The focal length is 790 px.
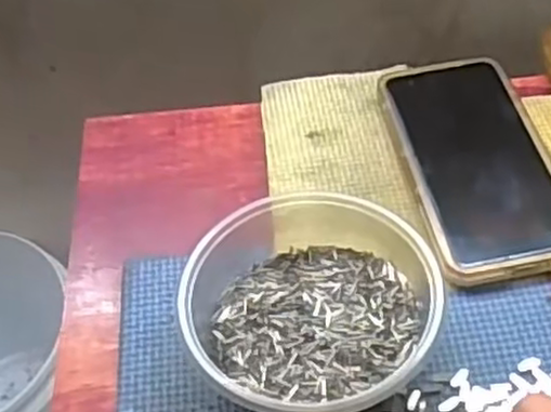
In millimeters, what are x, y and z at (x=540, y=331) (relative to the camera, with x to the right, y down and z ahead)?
(127, 60, 374)

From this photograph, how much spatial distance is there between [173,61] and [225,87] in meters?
0.053

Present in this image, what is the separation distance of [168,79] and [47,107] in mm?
143

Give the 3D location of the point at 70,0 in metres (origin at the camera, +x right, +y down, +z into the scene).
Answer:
(-0.170, -0.171, 0.667)

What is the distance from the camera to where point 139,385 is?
373 millimetres

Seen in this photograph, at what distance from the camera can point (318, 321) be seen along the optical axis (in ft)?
1.185

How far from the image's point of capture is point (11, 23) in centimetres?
70.6

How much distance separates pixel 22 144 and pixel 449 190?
0.536 m

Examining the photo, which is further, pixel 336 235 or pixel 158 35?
pixel 158 35

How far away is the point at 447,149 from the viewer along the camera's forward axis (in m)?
0.437

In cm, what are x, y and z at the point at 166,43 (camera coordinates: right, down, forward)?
(-9.2, -13.7, 67.6)

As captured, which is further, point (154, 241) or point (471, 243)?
point (154, 241)

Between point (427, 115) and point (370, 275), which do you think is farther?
point (427, 115)

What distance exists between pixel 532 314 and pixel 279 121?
0.190 m

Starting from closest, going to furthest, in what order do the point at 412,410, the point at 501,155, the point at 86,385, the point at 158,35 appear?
the point at 412,410 → the point at 86,385 → the point at 501,155 → the point at 158,35

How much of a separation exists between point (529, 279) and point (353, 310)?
0.098 m

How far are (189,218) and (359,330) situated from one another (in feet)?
0.472

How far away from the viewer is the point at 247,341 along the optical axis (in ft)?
1.190

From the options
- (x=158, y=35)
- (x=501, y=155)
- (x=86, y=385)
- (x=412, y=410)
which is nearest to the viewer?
(x=412, y=410)

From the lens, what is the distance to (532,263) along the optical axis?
1.281ft

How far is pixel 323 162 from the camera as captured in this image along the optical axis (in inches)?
18.12

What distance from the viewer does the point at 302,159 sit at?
0.462 meters

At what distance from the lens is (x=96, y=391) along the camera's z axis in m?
0.384
